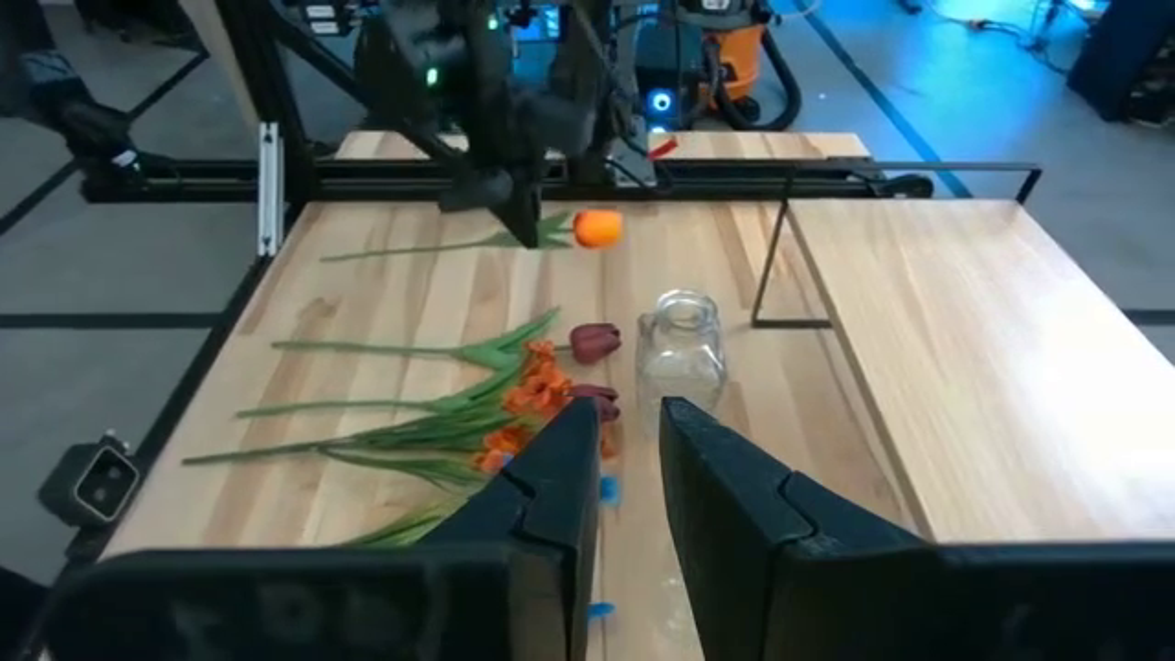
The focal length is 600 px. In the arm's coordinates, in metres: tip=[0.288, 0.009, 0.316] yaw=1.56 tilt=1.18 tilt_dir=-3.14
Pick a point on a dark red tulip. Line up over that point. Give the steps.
Dark red tulip: at (593, 338)
Spot straight below the gripper: below the image
Error right in the image: about -0.014 m
Error up in the image: about 0.325 m
Image right, in the arm's axes = (cos(yaw), sin(yaw)) = (cos(1.56), sin(1.56)) = (0.011, 1.000)
Image up, in the arm's axes = (-sin(yaw), cos(yaw)) = (-1.000, 0.011)
Move = error right * image right + error up * image up = -0.014 * (0.011, 1.000) + 0.325 * (-1.000, 0.011) = (-0.325, -0.010) m
Goal = tip + move = (0.288, 0.009) + (-0.325, -0.010) = (-0.037, -0.001) m
Distance to move = sqrt((-0.325)^2 + (-0.010)^2) = 0.325 m
Lined up before the move (within 0.02 m)? 0.325 >= 0.02, so no
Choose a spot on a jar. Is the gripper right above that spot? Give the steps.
Jar: at (680, 346)
Spot straight below the gripper: below the image
Error right in the image: about 0.050 m
Error up in the image: about 0.243 m
Image right, in the arm's axes = (cos(yaw), sin(yaw)) = (cos(1.56), sin(1.56)) = (0.011, 1.000)
Image up, in the arm's axes = (-sin(yaw), cos(yaw)) = (-1.000, 0.011)
Move = error right * image right + error up * image up = 0.050 * (0.011, 1.000) + 0.243 * (-1.000, 0.011) = (-0.242, 0.053) m
Goal = tip + move = (0.288, 0.009) + (-0.242, 0.053) = (0.046, 0.062) m
Distance to move = sqrt((-0.242)^2 + 0.053^2) = 0.248 m
Lined up (within 0.02 m)? 0.248 >= 0.02, so no
